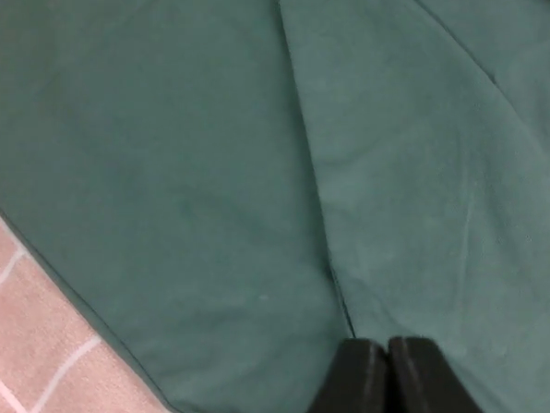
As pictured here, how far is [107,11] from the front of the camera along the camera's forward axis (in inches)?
14.25

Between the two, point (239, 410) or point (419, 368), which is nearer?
point (419, 368)

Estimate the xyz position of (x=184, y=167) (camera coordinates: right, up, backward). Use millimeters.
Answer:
(-34, 15, -323)

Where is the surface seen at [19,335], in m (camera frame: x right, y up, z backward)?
(-0.091, -0.046, -0.315)

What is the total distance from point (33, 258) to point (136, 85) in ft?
0.256

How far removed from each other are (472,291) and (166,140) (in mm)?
132

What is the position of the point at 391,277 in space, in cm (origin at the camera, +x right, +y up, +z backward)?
(4.0, -2.4, -28.4)

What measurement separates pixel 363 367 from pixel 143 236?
220 mm

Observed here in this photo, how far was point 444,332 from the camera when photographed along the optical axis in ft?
0.895

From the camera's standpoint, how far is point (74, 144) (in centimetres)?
33.8

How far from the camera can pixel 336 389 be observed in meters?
0.098

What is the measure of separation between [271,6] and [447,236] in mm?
124

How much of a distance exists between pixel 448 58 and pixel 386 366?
0.227m

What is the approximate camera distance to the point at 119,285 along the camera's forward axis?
1.015 feet

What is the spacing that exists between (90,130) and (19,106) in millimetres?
35

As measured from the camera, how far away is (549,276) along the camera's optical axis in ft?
0.889

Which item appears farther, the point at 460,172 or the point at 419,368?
the point at 460,172

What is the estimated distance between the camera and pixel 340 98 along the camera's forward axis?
0.316 meters

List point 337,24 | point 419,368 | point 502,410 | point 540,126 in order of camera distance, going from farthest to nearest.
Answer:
point 337,24
point 540,126
point 502,410
point 419,368

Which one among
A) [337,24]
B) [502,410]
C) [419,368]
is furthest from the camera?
[337,24]

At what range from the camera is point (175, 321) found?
0.981 feet

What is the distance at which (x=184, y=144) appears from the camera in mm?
327

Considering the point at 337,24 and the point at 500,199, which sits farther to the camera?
the point at 337,24
